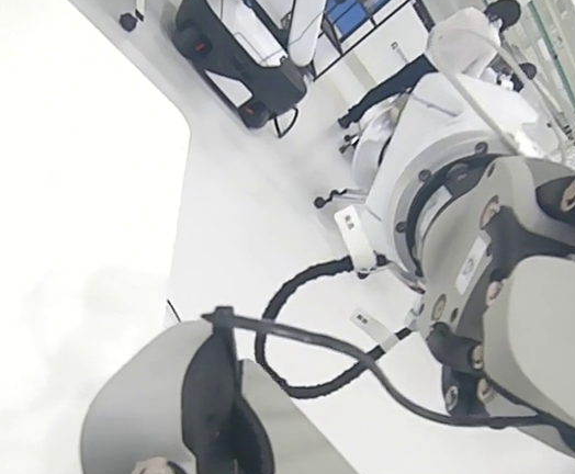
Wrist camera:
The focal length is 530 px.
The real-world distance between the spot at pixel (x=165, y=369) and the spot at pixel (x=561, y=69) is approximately 6.824 m.
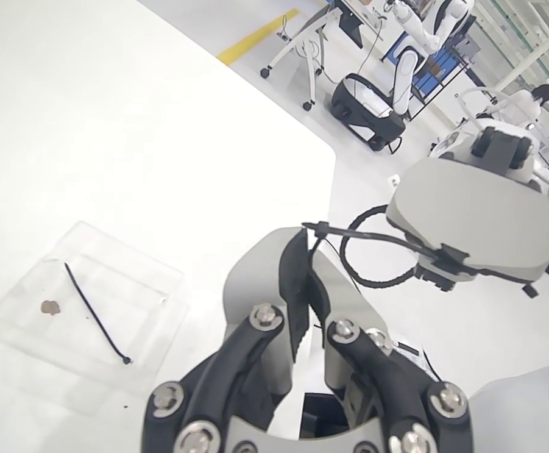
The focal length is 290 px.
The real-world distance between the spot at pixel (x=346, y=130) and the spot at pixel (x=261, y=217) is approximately 2.582 m.
